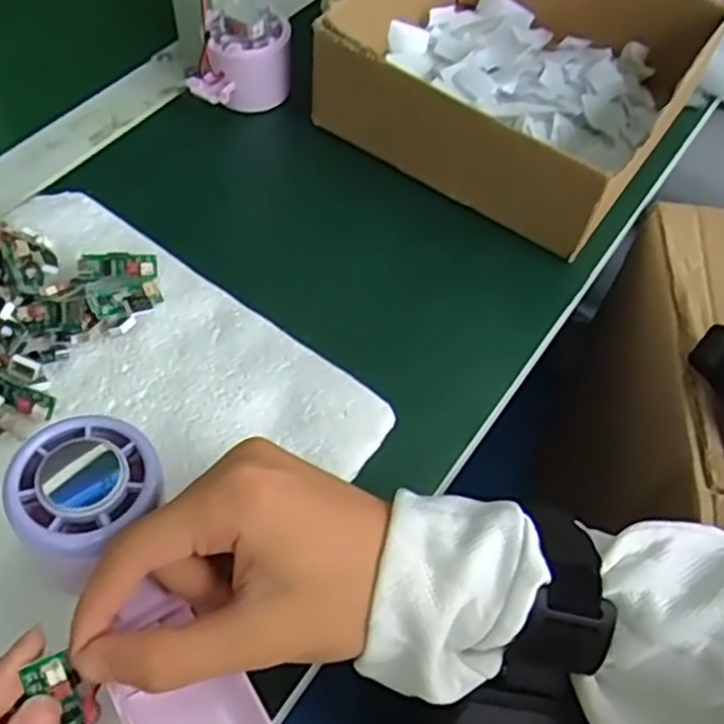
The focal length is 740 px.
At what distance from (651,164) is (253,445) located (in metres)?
0.342

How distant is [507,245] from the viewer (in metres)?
0.447

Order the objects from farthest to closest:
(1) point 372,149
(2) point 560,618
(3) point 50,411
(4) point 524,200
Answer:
(1) point 372,149, (4) point 524,200, (3) point 50,411, (2) point 560,618

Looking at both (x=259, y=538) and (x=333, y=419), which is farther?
(x=333, y=419)

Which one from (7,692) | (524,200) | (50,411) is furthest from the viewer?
(524,200)

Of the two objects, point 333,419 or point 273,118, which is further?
point 273,118

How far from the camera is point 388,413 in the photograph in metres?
0.366

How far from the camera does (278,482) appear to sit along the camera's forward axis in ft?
0.851

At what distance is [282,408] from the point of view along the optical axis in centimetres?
36.3

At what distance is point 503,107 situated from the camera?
1.558 feet

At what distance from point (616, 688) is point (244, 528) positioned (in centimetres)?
16.2

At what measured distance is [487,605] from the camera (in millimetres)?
265

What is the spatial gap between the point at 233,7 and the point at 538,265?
0.256 meters

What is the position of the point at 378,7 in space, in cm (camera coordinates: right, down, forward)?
(1.1, -23.2, 47.7)

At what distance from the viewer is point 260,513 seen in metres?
0.250

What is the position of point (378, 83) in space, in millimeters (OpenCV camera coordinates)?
(10, -163, 428)

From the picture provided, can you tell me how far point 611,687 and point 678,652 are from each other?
0.108ft

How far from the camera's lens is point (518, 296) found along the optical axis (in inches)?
18.10

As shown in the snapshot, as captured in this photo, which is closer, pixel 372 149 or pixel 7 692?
pixel 7 692

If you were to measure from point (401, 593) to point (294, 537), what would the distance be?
4.3cm

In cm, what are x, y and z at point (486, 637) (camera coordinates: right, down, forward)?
(4.5, 10.0, 26.8)

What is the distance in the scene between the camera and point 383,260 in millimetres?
498
